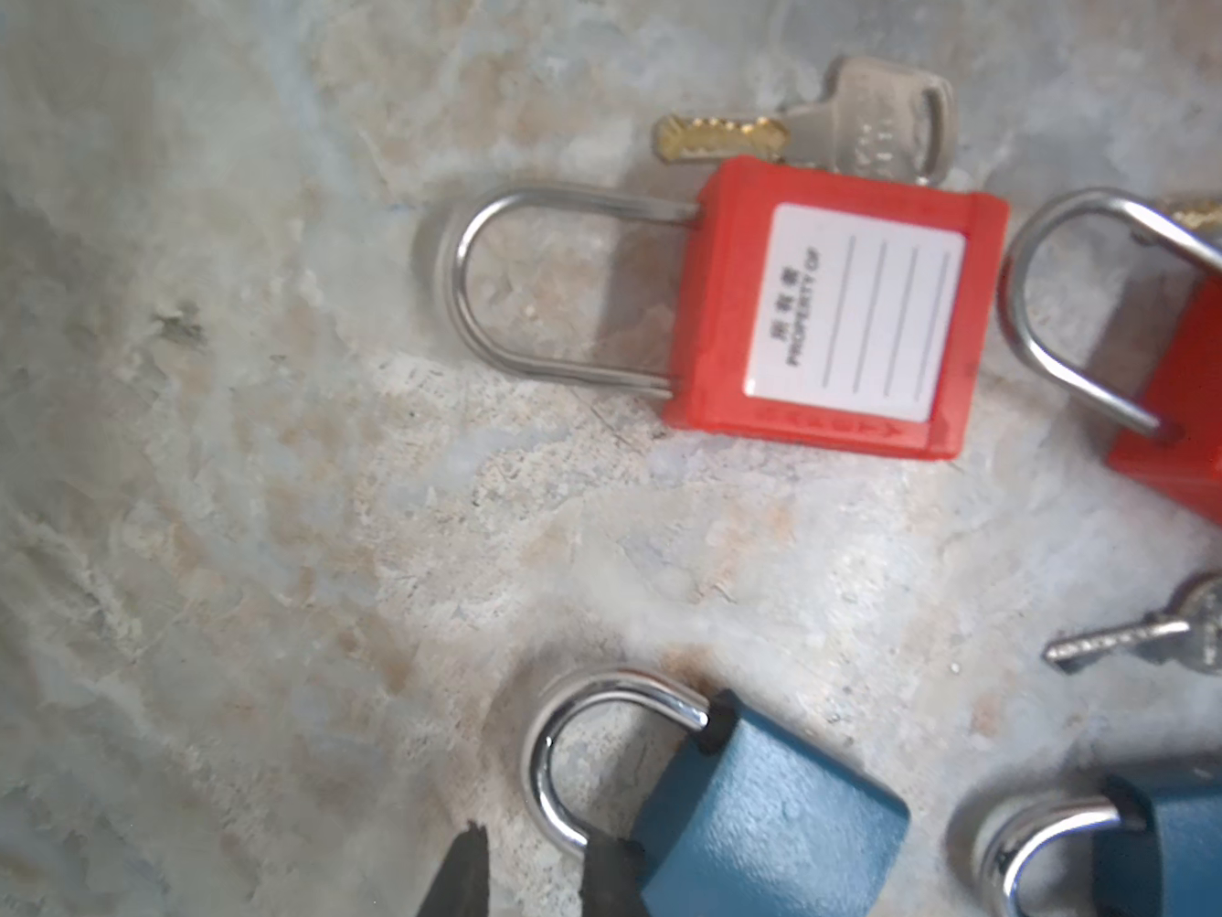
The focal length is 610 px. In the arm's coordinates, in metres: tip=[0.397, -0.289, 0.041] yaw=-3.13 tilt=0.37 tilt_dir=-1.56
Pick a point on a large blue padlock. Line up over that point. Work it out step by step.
Large blue padlock: pixel (1216, 841)
Spot straight below the gripper: (525, 765)
Gap right in the image ≈ 0.132 m
Gap up in the image ≈ -0.011 m
Image right, in the arm's axes = (cos(yaw), sin(yaw)) = (cos(-3.13), sin(-3.13)) = (-1.000, -0.012)
Image up, in the arm's axes = (-sin(yaw), cos(yaw)) = (0.012, -1.000)
Move = gap right × image right + gap up × image up = 0.132 × (-1.000, -0.012) + (-0.011) × (0.012, -1.000) = (-0.132, 0.009) m
New position = tip + move = (0.397, -0.289) + (-0.132, 0.009) = (0.265, -0.280) m
Length of the move = √((-0.132)² + 0.009²) = 0.132 m
Already lined up (within 0.02 m)? 0.132 ≥ 0.02, so no
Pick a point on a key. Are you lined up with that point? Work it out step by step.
Key: pixel (882, 124)
Spot straight below the gripper: (525, 765)
Gap right in the image ≈ 0.065 m
Gap up in the image ≈ 0.113 m
Image right, in the arm's axes = (cos(yaw), sin(yaw)) = (cos(-3.13), sin(-3.13)) = (-1.000, -0.012)
Image up, in the arm's axes = (-sin(yaw), cos(yaw)) = (0.012, -1.000)
Move = gap right × image right + gap up × image up = 0.065 × (-1.000, -0.012) + 0.113 × (0.012, -1.000) = (-0.064, -0.114) m
New position = tip + move = (0.397, -0.289) + (-0.064, -0.114) = (0.333, -0.403) m
Length of the move = √((-0.064)² + (-0.114)²) = 0.131 m
Lined up (within 0.02 m)? 0.131 ≥ 0.02, so no
